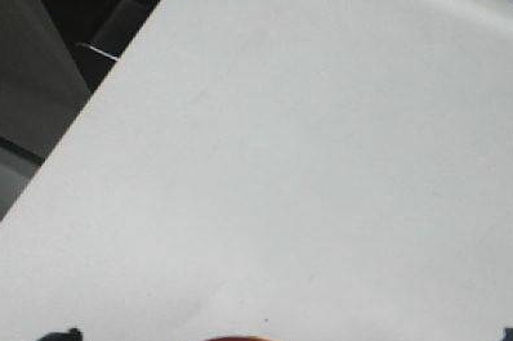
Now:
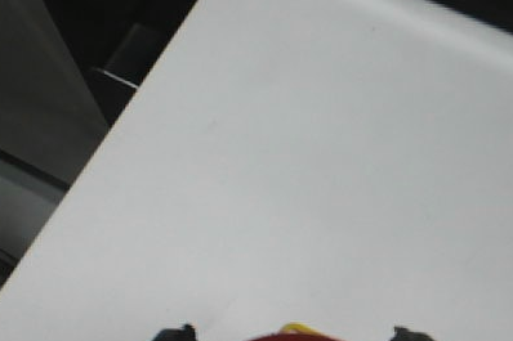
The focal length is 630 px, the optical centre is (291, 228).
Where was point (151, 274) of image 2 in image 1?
[131, 256]
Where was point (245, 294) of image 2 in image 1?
[233, 277]
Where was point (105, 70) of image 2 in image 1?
[91, 45]
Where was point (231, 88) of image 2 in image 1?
[219, 56]
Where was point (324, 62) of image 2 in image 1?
[319, 29]
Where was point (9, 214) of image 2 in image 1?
[0, 197]
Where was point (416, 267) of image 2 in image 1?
[417, 248]
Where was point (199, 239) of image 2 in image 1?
[183, 219]
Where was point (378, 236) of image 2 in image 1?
[376, 215]
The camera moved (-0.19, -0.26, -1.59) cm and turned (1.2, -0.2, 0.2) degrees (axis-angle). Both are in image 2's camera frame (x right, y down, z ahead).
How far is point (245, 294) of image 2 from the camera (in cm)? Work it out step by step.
In image 1: (233, 277)
Lens distortion: small
Corrected for the turn = (233, 277) rotated by (-1.2, 0.2, -0.2) degrees = (235, 290)
Parallax in x = 235 - 245 = -10 px
Pixels from centre = 235 - 291 = -56 px
Depth = (focal length × move right - pixels from centre × move ahead) / parallax = (630 × (-0.19) - (-56) × (-1.59)) / (-10) = (-119.7 - 89.04) / (-10) = -208.74 / (-10) = 20.9 cm
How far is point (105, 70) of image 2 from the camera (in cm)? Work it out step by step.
In image 1: (91, 45)
Lens distortion: small
Corrected for the turn = (91, 45) rotated by (-1.2, 0.2, -0.2) degrees = (94, 60)
Parallax in x = 94 - 105 = -11 px
Pixels from centre = 94 - 291 = -197 px
Depth = (focal length × move right - pixels from centre × move ahead) / parallax = (630 × (-0.19) - (-197) × (-1.59)) / (-11) = (-119.7 - 313.23) / (-11) = -432.93 / (-11) = 39.4 cm
